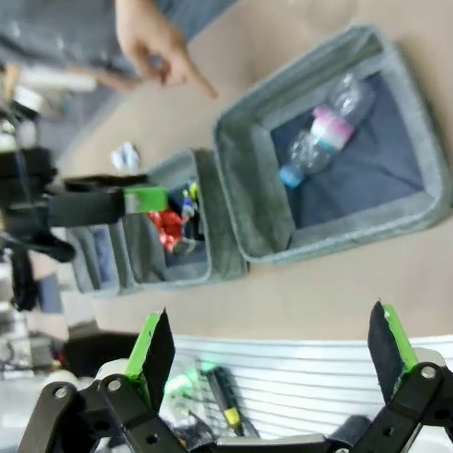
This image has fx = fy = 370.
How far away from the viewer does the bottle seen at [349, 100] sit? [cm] 41.7 cm
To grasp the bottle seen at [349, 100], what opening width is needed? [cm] 4.8 cm
